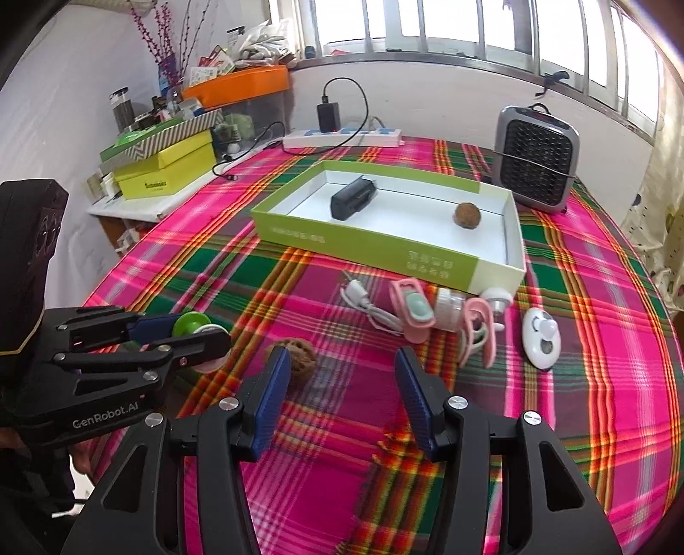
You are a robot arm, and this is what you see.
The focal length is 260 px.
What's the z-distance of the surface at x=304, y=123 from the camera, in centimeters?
65
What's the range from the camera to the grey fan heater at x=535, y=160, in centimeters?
23
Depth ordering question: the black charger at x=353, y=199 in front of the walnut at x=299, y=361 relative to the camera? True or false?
false
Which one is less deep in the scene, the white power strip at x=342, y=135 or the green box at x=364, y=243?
green box
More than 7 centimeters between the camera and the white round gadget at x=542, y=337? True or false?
true
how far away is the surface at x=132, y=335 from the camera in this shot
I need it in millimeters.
128
